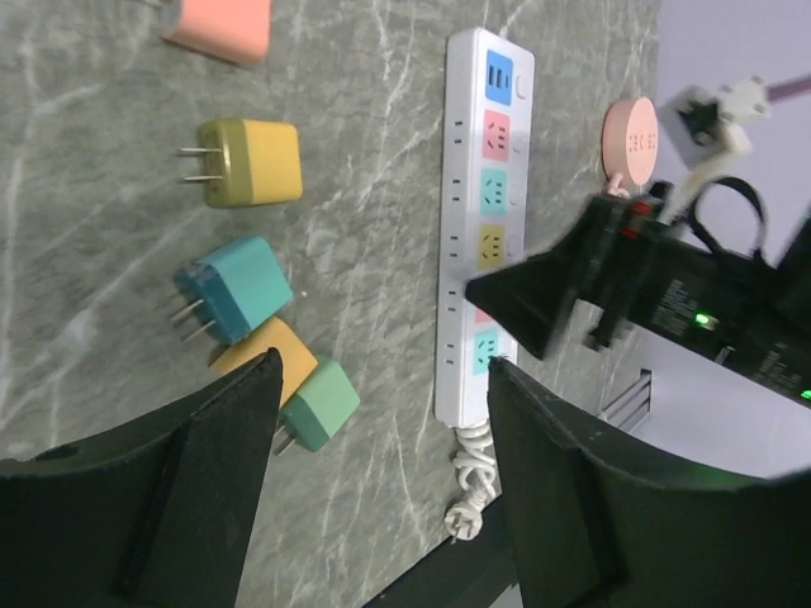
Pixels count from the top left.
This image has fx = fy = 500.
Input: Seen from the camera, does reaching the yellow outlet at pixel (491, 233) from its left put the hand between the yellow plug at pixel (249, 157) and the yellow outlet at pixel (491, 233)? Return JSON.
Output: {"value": "yes"}
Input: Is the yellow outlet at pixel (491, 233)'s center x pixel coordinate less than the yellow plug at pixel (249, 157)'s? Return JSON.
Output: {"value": "no"}
